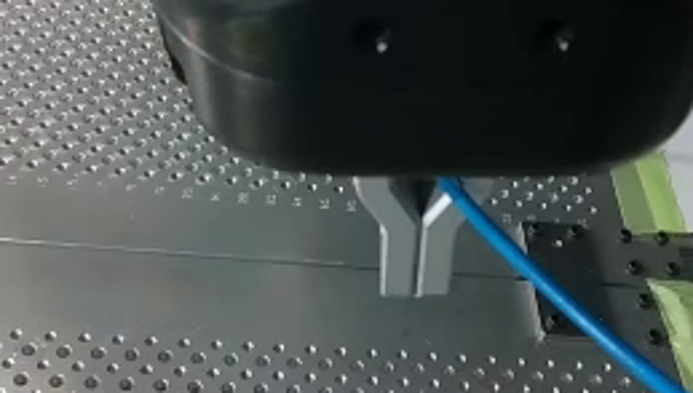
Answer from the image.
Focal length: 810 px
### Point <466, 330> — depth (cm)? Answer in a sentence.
Looking through the camera, point <466, 330> is about 54.4cm away.

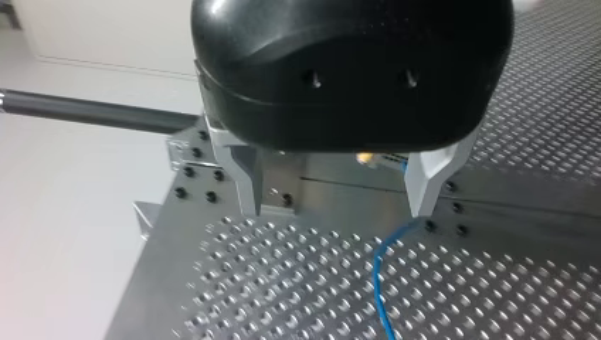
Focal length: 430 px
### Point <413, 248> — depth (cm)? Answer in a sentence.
Looking through the camera, point <413, 248> is about 39.4cm away.

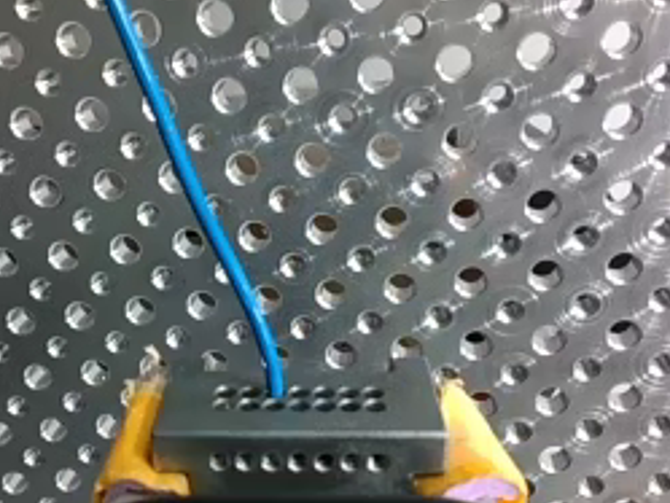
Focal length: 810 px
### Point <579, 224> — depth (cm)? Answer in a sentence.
Looking through the camera, point <579, 224> is about 22.4cm away.

